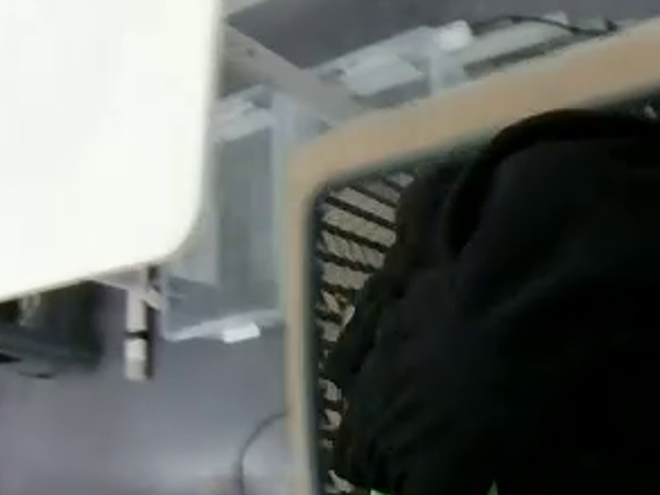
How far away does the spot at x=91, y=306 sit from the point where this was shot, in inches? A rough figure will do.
Approx. 87 inches
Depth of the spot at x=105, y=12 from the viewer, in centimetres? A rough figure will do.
Approx. 90 centimetres
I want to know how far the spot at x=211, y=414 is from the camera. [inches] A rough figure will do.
Approx. 74 inches
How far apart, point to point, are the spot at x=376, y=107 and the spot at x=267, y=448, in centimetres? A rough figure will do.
Approx. 78 centimetres
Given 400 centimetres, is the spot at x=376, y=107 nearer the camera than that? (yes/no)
Yes
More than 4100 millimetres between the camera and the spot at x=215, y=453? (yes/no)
No
